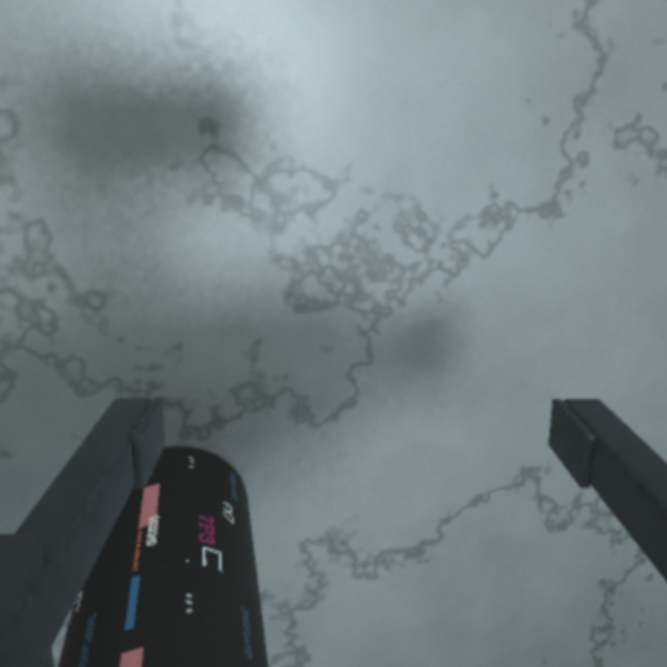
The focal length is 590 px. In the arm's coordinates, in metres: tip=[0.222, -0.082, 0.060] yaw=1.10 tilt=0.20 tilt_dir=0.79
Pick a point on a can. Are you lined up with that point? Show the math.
Can: at (173, 588)
Going straight down, the gripper lands at: (299, 302)
Gap right in the picture ~ -0.044 m
Gap up in the picture ~ -0.048 m
Picture right, in the arm's axes = (cos(yaw), sin(yaw)) = (cos(1.10), sin(1.10)) = (0.454, 0.891)
Picture up, in the arm's axes = (-sin(yaw), cos(yaw)) = (-0.891, 0.454)
Move = gap right * picture right + gap up * picture up = -0.044 * (0.454, 0.891) + (-0.048) * (-0.891, 0.454) = (0.023, -0.061) m
Target = tip + move = (0.222, -0.082) + (0.023, -0.061) = (0.245, -0.143) m
Distance to move = sqrt(0.023**2 + (-0.061)**2) = 0.065 m
Lined up (within 0.02 m)? 0.065 >= 0.02, so no
